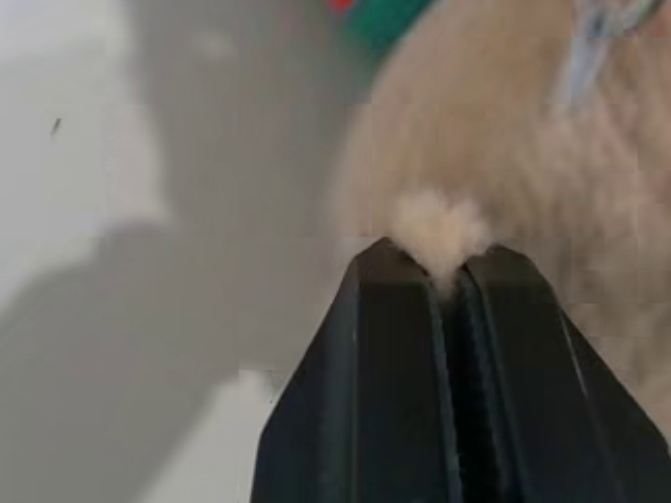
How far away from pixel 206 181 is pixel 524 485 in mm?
104

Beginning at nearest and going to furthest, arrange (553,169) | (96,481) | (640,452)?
1. (640,452)
2. (553,169)
3. (96,481)

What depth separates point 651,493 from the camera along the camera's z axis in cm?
6.3

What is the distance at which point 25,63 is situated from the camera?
0.158 metres

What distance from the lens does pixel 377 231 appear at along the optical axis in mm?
102

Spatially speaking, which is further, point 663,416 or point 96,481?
point 96,481

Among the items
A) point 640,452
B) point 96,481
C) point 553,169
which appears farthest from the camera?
point 96,481

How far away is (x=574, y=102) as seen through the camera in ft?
0.309

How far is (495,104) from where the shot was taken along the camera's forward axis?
98 mm

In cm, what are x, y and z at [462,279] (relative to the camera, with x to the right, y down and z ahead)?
(1.3, 0.3, 8.4)

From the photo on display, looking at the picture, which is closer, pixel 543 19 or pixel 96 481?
pixel 543 19

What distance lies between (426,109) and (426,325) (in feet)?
0.124

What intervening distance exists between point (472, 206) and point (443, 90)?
0.017m

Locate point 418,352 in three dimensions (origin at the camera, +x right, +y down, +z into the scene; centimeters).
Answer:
(0.7, 0.9, 7.3)

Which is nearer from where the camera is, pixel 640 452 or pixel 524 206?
pixel 640 452

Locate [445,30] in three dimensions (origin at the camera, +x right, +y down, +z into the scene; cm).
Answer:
(1.4, -2.9, 10.6)

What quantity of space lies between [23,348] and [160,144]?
44mm

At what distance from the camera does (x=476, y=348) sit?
7.4cm

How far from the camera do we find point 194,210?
152 millimetres

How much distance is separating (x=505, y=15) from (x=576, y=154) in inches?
0.81

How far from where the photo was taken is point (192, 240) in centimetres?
15.0

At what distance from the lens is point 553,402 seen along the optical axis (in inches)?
2.69
